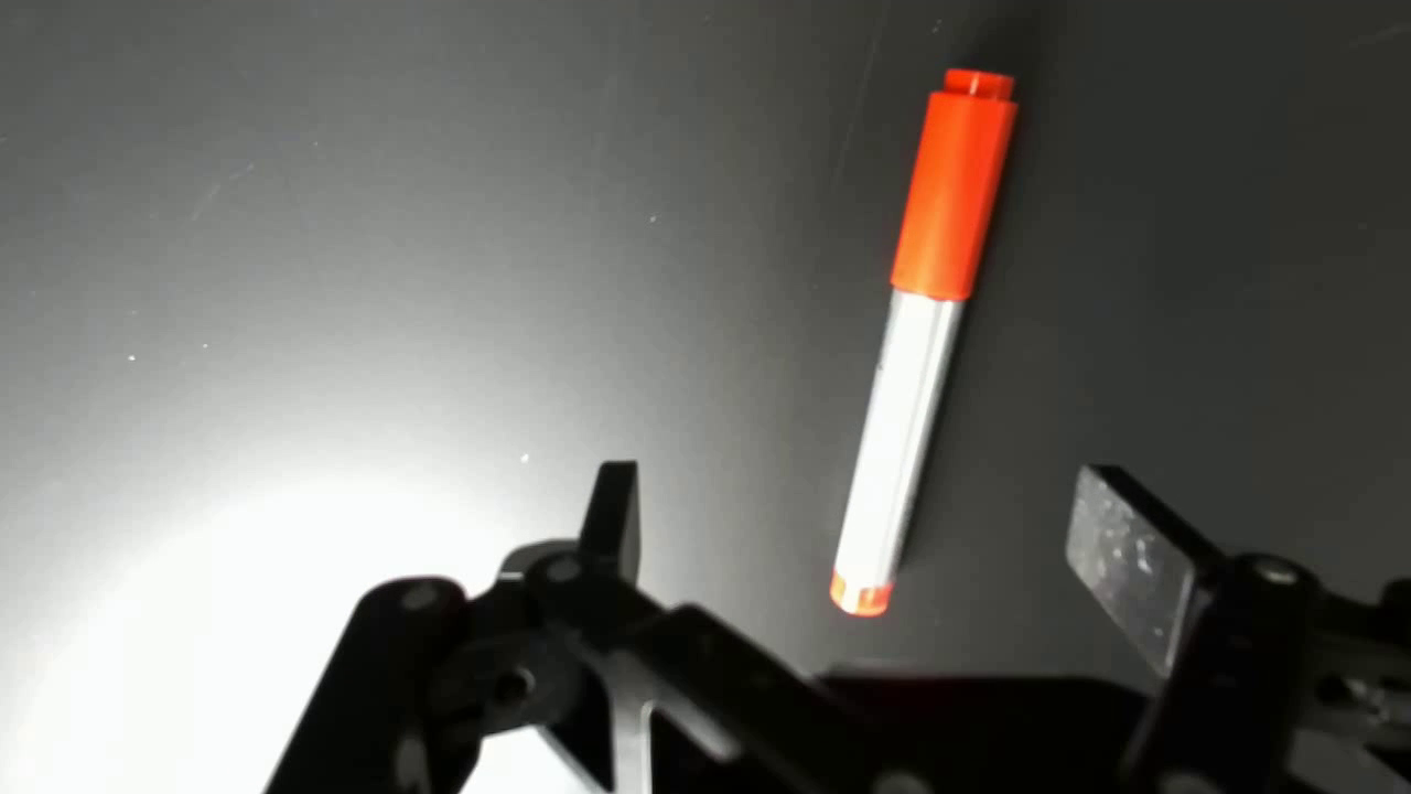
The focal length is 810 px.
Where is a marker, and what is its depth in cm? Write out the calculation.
Location: (923, 340)
Endpoints: (860, 616), (980, 72)
Size in the image = √((980 - 860)² + (616 - 72)²) = 557 px
Real size ≈ 13.9 cm
Depth = focal length × real size / size in the image = 810 × 13.9 / 557 = 20.2 cm
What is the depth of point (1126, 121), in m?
0.187
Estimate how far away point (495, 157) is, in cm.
19.8
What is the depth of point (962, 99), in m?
0.170
